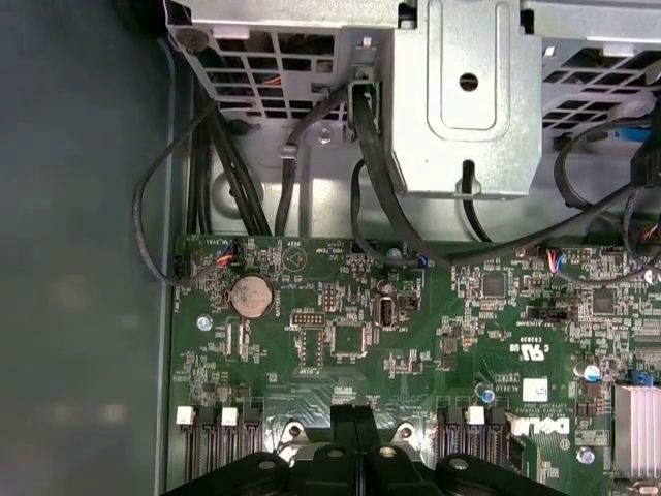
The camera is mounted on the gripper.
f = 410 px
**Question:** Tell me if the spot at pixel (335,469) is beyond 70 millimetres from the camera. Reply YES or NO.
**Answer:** YES

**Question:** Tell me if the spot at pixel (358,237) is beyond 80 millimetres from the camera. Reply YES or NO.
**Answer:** YES

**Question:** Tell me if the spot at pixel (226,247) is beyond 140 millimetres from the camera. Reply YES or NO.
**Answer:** YES

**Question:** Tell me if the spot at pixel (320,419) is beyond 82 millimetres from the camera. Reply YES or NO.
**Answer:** YES

